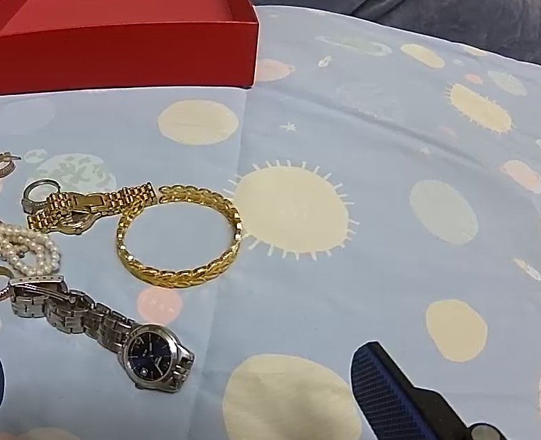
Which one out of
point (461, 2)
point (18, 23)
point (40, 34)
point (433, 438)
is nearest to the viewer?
point (433, 438)

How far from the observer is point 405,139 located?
279 mm

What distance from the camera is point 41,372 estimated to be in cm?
14.1

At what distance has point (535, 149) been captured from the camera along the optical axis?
1.019 feet

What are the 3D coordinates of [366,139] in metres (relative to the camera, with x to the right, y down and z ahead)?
(0.064, -0.051, 0.272)

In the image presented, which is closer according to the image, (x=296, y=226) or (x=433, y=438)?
(x=433, y=438)

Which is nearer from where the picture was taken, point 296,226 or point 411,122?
point 296,226

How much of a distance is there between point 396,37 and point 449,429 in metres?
0.42

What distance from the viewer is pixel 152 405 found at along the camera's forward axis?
142 millimetres

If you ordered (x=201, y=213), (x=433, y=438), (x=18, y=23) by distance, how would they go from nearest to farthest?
(x=433, y=438), (x=201, y=213), (x=18, y=23)

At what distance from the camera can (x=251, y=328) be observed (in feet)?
0.56

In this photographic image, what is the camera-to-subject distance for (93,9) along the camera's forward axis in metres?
0.37

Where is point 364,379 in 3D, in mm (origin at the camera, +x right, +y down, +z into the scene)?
(27, 42, 109)

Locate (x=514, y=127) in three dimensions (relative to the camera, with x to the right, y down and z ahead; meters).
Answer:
(0.220, -0.079, 0.327)

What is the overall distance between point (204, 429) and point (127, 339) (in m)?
0.04

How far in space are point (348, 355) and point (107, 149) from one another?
0.17 metres

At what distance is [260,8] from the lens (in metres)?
0.40

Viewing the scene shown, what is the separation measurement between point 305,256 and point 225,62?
151 mm

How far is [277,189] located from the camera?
0.23 meters

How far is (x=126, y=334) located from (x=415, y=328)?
12.6 cm

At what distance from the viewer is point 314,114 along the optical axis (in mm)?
281

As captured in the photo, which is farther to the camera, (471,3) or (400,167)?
(471,3)

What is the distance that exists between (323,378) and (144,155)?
15.4 centimetres
